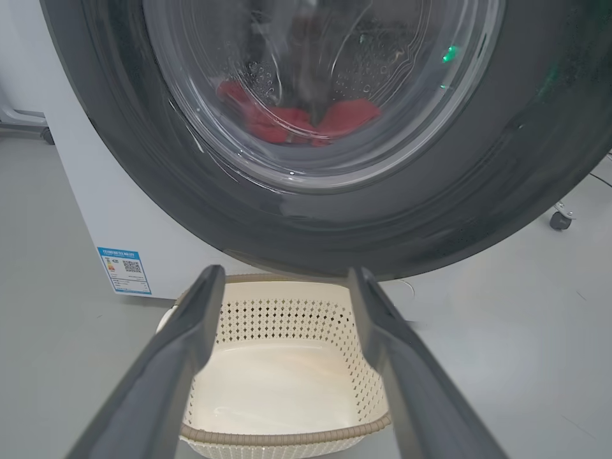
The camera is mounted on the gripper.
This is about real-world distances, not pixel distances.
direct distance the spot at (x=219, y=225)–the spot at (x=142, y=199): 130 mm.
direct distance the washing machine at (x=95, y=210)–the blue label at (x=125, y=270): 119 mm.
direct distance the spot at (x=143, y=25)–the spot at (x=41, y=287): 521 mm.
